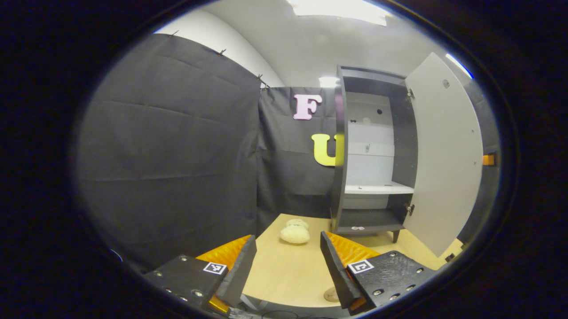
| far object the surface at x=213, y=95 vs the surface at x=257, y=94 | The surface at x=257, y=94 |
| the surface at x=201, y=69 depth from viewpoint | 43 centimetres |
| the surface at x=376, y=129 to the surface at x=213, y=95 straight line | 69 centimetres |
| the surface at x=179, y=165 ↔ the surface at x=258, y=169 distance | 42 centimetres |
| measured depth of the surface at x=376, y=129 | 42 centimetres |
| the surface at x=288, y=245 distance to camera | 34 centimetres |
